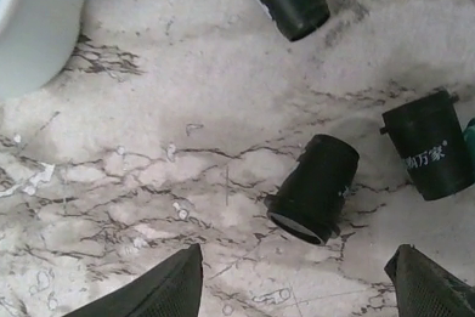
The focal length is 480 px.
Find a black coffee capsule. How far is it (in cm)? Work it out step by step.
Position in the image: (422, 128)
Edges: (413, 101), (451, 193)
Size in pixels = √((451 - 413)² + (193 - 101)²) = 100 px
Physical size ≈ 4.2 cm
Depth = focal length × physical size / size in pixels = 480 × 4.2 / 100 = 20.2 cm
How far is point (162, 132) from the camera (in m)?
0.244
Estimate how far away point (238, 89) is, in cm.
24.1
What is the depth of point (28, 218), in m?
0.248
